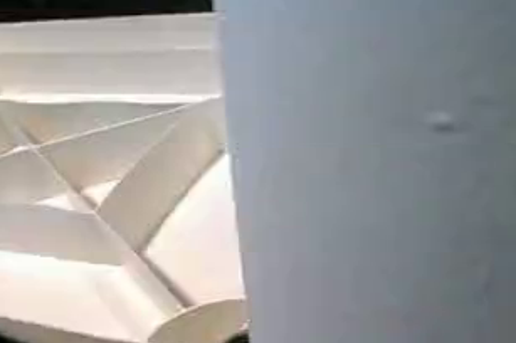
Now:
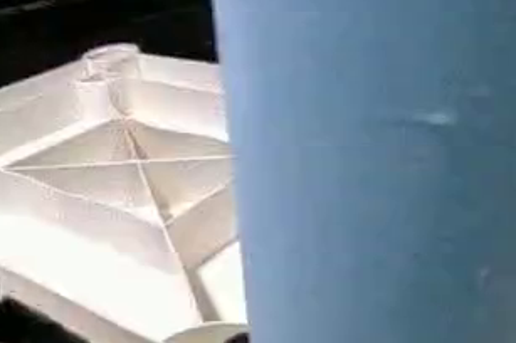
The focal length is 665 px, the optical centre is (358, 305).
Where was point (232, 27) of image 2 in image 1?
moved
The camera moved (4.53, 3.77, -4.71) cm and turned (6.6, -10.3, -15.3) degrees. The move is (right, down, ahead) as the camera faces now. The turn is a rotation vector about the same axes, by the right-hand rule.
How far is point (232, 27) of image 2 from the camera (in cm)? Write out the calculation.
Match in image 1: it moved, so can't triangulate
Estimated depth ≈ 5.0 cm
